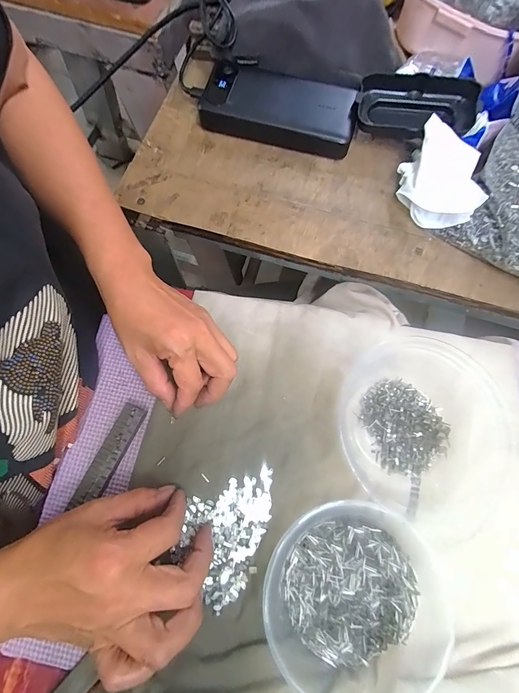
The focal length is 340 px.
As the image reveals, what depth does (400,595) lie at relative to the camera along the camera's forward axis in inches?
9.38

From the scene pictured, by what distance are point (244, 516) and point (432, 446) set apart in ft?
0.563

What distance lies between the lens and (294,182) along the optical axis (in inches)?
13.37

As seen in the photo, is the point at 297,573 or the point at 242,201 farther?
the point at 242,201

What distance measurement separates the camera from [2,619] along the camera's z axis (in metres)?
0.193

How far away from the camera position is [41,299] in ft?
0.670

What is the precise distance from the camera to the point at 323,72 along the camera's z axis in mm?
347

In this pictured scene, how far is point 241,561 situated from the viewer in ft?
0.853

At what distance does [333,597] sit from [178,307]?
241mm

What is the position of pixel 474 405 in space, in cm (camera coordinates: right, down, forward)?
(19.6, 5.4, 30.6)

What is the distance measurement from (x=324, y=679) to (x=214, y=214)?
1.246ft

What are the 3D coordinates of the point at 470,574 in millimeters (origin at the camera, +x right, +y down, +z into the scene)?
(169, 182, 270)

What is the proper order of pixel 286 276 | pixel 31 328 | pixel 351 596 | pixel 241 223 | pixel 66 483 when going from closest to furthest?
pixel 31 328 < pixel 351 596 < pixel 66 483 < pixel 241 223 < pixel 286 276

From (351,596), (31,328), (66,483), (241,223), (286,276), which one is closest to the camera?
(31,328)

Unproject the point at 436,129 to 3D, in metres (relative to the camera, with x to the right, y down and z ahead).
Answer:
(0.159, -0.195, 0.302)

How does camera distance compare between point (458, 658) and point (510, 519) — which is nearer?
point (458, 658)

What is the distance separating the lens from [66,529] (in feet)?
0.701

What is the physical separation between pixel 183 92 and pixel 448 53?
10.99 inches

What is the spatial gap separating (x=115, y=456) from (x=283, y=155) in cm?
32.9

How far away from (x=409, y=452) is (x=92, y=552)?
249 mm

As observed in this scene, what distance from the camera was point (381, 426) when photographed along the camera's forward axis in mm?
296

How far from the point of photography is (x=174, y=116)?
14.31 inches

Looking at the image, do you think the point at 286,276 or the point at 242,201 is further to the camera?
the point at 286,276
